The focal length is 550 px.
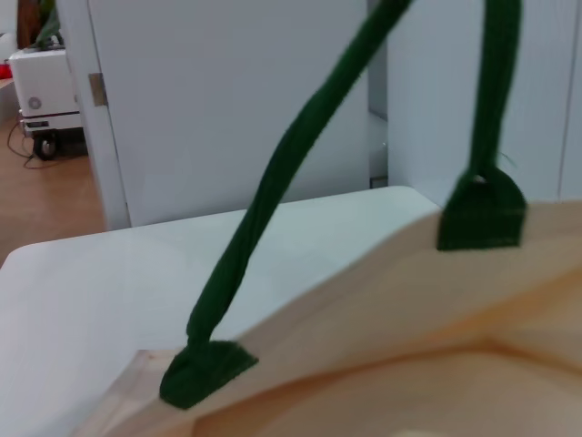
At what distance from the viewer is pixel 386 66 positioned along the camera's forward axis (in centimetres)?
88.0

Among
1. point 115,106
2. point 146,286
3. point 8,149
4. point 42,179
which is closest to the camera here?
point 146,286

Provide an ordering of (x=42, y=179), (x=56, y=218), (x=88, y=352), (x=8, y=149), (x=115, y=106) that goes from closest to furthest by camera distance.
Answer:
(x=88, y=352), (x=115, y=106), (x=56, y=218), (x=42, y=179), (x=8, y=149)

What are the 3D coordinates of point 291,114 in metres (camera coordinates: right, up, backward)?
(-0.009, 0.159, -0.832)

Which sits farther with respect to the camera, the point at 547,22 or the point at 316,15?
the point at 316,15

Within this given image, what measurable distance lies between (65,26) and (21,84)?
2449mm

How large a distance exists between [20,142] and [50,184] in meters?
0.867

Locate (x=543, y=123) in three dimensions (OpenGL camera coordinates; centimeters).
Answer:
(24.5, 9.6, -55.3)

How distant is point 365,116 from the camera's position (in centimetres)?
87.7

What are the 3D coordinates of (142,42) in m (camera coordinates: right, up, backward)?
(-0.208, 0.238, -0.746)

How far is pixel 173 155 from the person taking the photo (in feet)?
2.657

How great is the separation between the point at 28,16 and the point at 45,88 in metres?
0.354

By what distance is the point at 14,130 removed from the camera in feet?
11.589

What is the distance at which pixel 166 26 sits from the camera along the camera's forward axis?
2.449 ft

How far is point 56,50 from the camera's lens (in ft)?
9.379

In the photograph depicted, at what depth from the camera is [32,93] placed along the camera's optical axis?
9.457 feet

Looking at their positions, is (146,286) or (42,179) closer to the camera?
(146,286)

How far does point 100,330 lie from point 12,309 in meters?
0.119

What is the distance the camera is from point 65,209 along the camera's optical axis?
2411 millimetres

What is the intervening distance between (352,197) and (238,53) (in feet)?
0.872

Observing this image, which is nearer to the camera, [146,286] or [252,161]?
[146,286]

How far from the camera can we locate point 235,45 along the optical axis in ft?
2.548

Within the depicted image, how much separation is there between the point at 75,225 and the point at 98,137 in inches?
62.62
